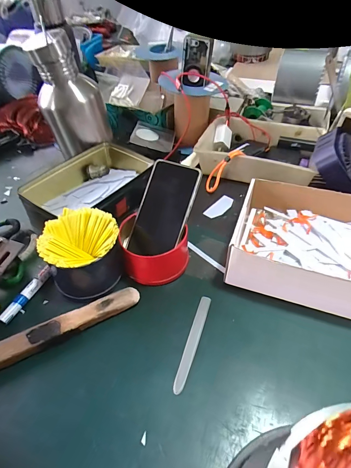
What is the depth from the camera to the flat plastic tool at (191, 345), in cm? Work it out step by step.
Edge pixels: (207, 297), (175, 395)
Actual size across the line of sight ~ 13.3 cm
Apparent size = sqrt((207 - 175)**2 + (395 - 297)**2) = 103 px
Focal length ~ 300 px
Distance = focal length * actual size / apparent size = 300 * 13.3 / 103 = 38.7 cm
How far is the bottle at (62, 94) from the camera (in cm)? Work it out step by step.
Edge pixels: (40, 32), (89, 148)
Actual size across the line of sight ~ 24.9 cm
Apparent size = sqrt((89 - 40)**2 + (148 - 32)**2) = 126 px
Distance = focal length * actual size / apparent size = 300 * 24.9 / 126 = 59.3 cm
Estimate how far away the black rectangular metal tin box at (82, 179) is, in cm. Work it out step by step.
Edge pixels: (30, 222), (153, 161)
Actual size across the line of sight ~ 26.0 cm
Apparent size = sqrt((153 - 30)**2 + (222 - 161)**2) = 137 px
Distance = focal length * actual size / apparent size = 300 * 26.0 / 137 = 56.9 cm
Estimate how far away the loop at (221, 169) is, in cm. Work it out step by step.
Edge pixels: (239, 149), (205, 191)
Actual size across the line of sight ~ 10.7 cm
Apparent size = sqrt((239 - 205)**2 + (191 - 149)**2) = 54 px
Distance = focal length * actual size / apparent size = 300 * 10.7 / 54 = 59.4 cm
